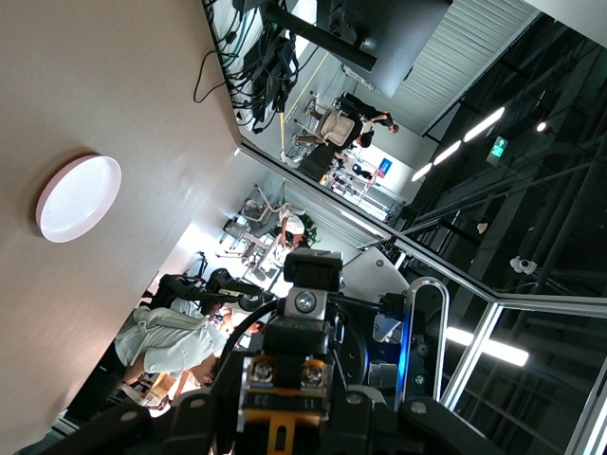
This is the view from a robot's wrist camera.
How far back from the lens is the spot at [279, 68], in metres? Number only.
1.139
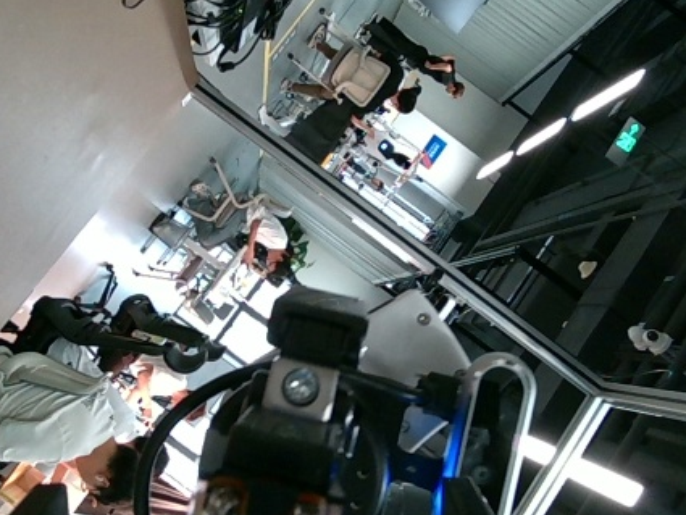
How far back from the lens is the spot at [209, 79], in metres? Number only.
1.335
